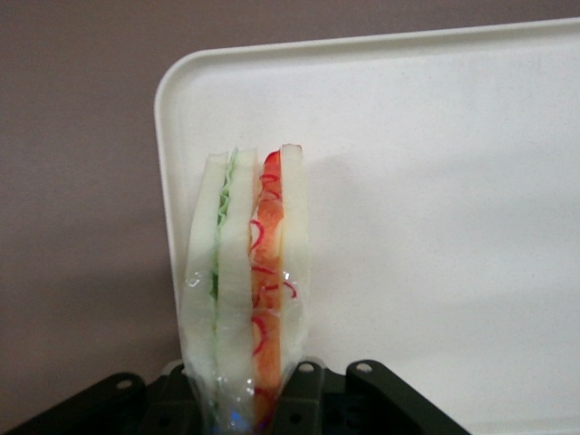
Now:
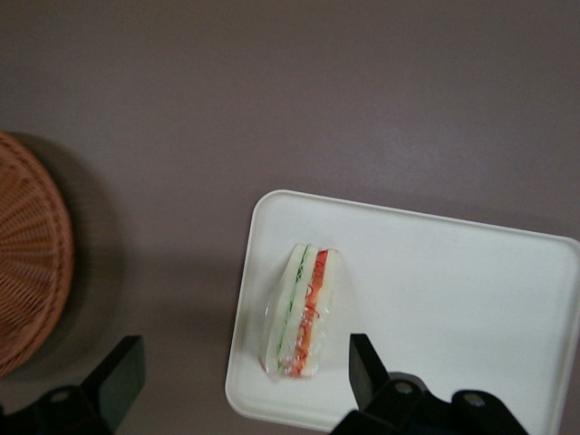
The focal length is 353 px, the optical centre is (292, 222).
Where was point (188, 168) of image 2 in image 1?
[17, 62]
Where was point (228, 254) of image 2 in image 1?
[136, 203]
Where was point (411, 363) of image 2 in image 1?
[509, 313]
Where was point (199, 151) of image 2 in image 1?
[27, 26]
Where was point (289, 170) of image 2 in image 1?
[203, 20]
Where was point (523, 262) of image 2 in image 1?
out of view
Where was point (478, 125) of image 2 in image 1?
out of view
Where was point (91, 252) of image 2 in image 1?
out of view
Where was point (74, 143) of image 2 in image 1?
out of view
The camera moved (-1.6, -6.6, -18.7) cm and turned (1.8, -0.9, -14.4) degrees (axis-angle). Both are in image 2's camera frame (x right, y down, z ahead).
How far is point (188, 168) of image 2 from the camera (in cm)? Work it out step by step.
Match in image 1: (17, 62)
Lens distortion: small
Without the rotation = (17, 62) rotated by (-1.8, 0.9, 14.4) degrees = (76, 16)
Parallax in y = 16 - 168 = -152 px
Pixels from centre = 16 - 222 = -206 px
Depth = (focal length * move down - pixels from centre * move ahead) / parallax = (353 * (-6.6) - (-206) * (-18.7)) / (-152) = (-2329.8 - 3852.2) / (-152) = -6182 / (-152) = 40.7 cm
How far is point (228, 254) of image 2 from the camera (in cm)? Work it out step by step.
Match in image 1: (136, 203)
Lens distortion: small
Without the rotation = (136, 203) rotated by (-1.8, 0.9, 14.4) degrees = (151, 177)
Parallax in x = 151 - 228 = -77 px
Pixels from centre = 151 - 292 = -141 px
Depth = (focal length * move right - pixels from centre * move ahead) / parallax = (353 * (-1.6) - (-141) * (-18.7)) / (-77) = (-564.8 - 2636.7) / (-77) = -3201.5 / (-77) = 41.6 cm
